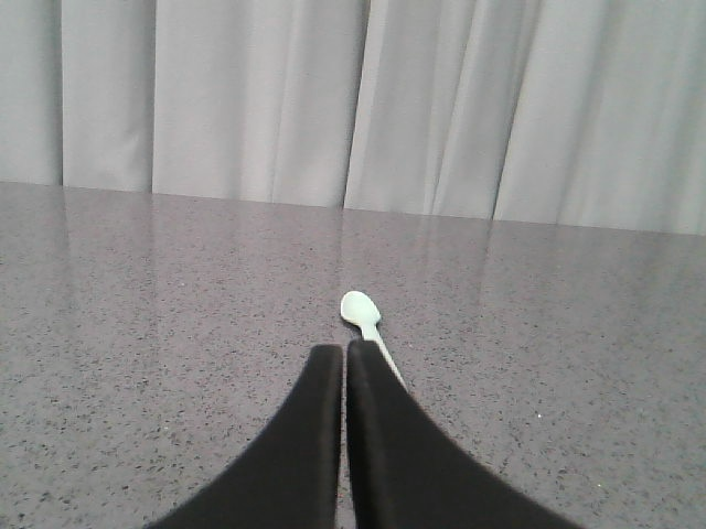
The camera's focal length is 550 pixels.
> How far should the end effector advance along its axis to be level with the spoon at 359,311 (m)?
0.287
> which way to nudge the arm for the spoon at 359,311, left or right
right
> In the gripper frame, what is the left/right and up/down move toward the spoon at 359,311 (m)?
right by 0.020 / down by 0.144
